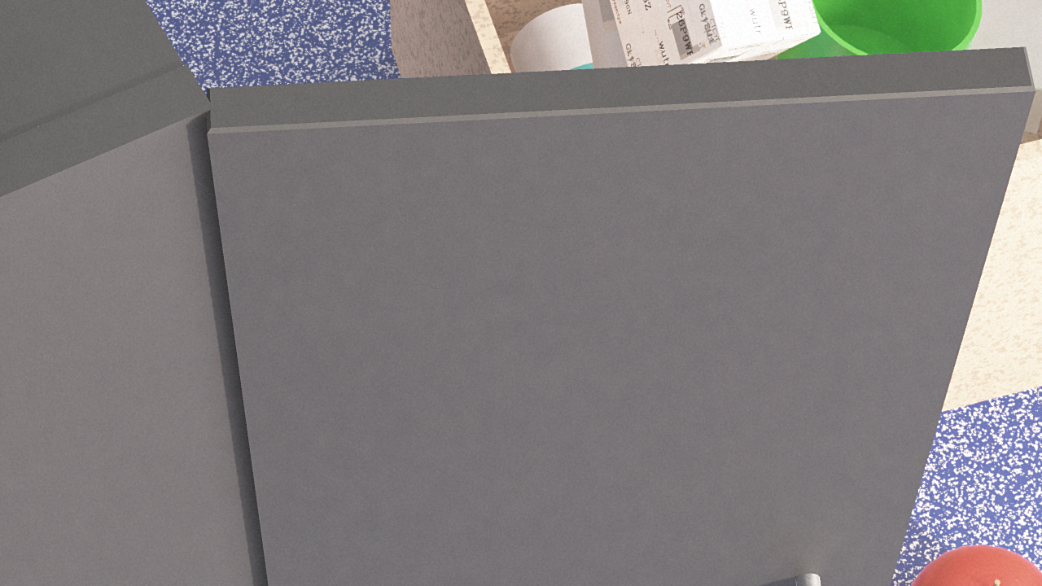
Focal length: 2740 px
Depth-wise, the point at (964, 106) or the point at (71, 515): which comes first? point at (964, 106)
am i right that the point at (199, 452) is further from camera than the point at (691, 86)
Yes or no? Yes.
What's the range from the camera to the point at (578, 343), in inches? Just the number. 30
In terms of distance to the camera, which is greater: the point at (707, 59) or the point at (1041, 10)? point at (1041, 10)
